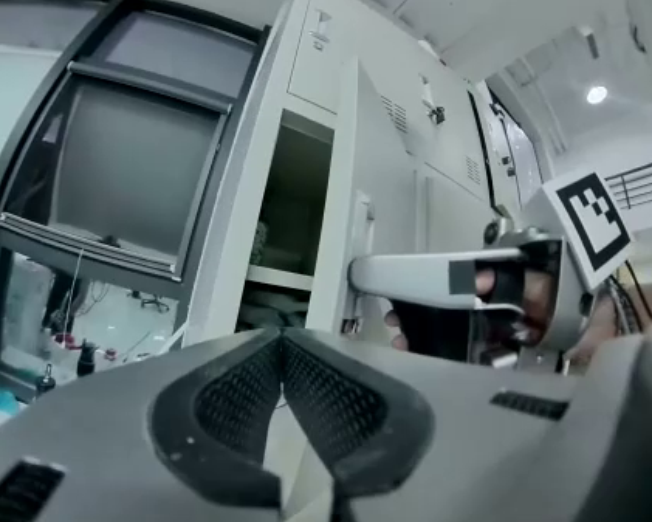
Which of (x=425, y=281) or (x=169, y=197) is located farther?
(x=169, y=197)

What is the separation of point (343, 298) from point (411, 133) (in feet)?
1.273

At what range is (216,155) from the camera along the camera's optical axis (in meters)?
0.830

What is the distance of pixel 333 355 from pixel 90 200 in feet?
4.046

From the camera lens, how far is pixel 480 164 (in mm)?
563

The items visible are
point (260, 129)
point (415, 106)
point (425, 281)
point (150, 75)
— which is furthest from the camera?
point (150, 75)

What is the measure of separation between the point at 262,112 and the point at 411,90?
1.215 feet

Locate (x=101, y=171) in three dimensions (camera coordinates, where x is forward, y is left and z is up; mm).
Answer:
(684, 987, 367)

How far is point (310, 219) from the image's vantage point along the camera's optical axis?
2.356 ft

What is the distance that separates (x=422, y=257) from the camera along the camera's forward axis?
0.414 ft

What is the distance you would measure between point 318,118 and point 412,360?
1.031ft

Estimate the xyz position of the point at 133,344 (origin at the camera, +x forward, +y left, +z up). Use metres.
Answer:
(0.924, 0.922, -0.471)

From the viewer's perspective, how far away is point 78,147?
0.600 m

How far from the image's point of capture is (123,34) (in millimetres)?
592

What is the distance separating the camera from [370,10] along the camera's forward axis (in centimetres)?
40.1

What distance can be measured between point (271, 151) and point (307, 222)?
1.537 feet

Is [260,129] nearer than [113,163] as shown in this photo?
Yes

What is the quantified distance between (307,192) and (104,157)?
95.9 cm

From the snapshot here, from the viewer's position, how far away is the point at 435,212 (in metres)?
0.406

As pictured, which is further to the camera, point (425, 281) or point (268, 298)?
point (268, 298)

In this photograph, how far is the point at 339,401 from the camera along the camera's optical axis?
3.04 inches

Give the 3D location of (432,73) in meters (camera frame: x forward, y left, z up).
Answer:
(0.498, -0.315, 0.476)

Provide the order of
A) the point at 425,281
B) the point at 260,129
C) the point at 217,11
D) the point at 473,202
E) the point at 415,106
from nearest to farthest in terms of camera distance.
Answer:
the point at 425,281
the point at 260,129
the point at 415,106
the point at 473,202
the point at 217,11
